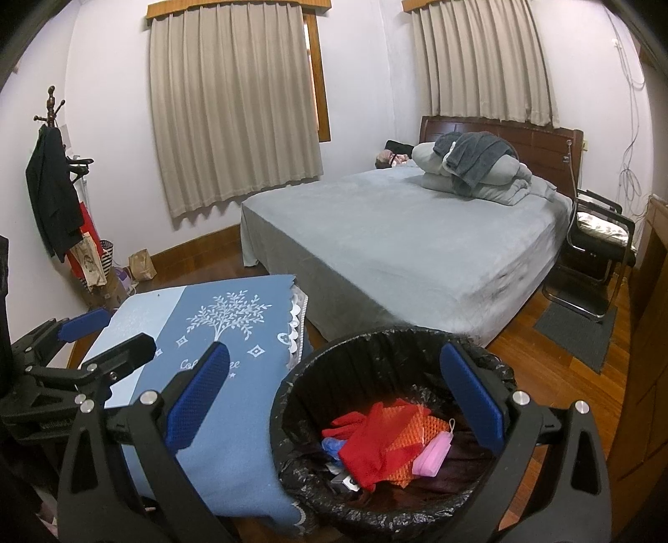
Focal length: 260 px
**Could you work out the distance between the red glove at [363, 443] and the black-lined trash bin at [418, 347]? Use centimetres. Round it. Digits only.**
19

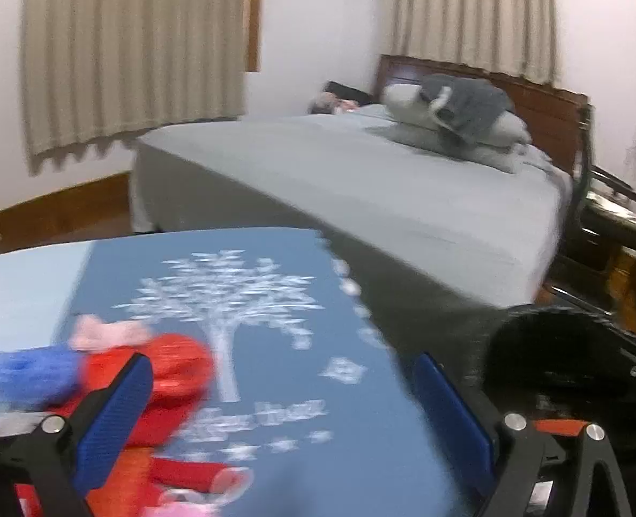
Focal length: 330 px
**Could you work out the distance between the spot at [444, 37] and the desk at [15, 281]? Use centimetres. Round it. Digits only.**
283

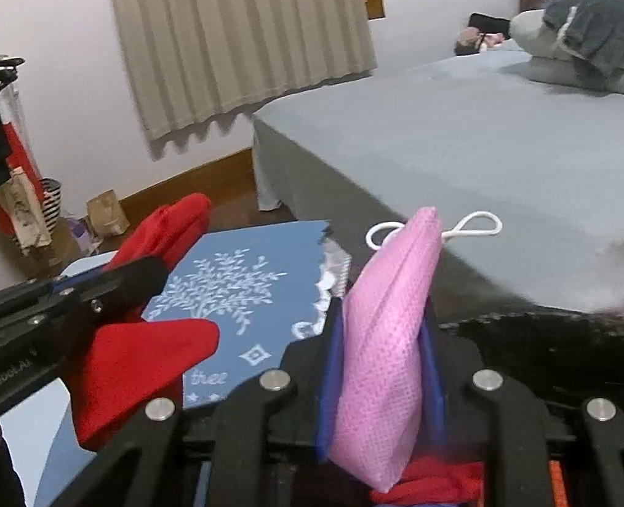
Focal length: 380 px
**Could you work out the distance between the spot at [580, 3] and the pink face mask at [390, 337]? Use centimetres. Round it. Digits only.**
150

